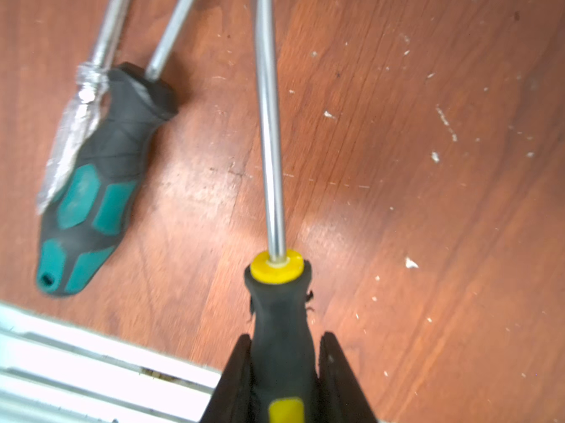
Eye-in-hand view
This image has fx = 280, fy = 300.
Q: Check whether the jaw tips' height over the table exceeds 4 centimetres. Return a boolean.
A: true
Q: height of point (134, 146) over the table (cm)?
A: 2.5
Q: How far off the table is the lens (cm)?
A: 14.0
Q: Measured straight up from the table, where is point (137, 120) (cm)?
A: 2.7
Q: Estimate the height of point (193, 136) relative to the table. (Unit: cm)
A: 0.0
